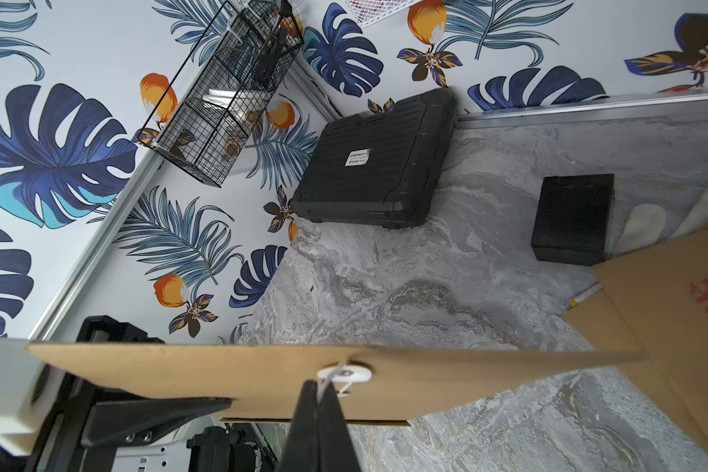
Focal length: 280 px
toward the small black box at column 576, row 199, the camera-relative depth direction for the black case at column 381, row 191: closer
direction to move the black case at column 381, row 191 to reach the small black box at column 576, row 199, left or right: right
